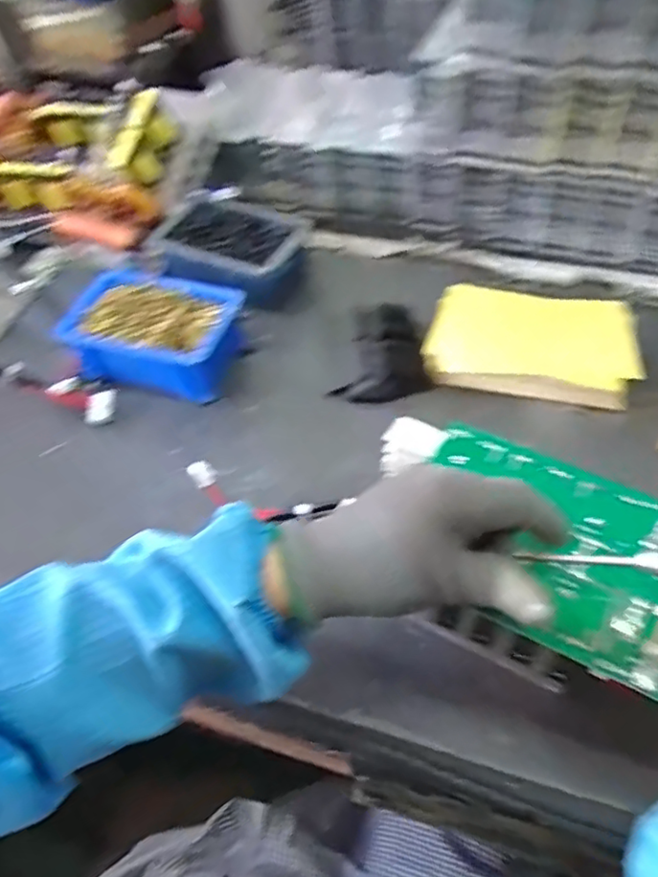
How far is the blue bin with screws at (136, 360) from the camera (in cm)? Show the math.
Edge pixels: (66, 312), (239, 351)
Physical size ≈ 16.5 cm
Size in pixels = √((239 − 66)² + (351 − 312)²) = 177 px
Focal length ≈ 610 px
Depth = focal length × physical size ÷ size in pixels = 610 × 16.5 ÷ 177 = 56.9 cm
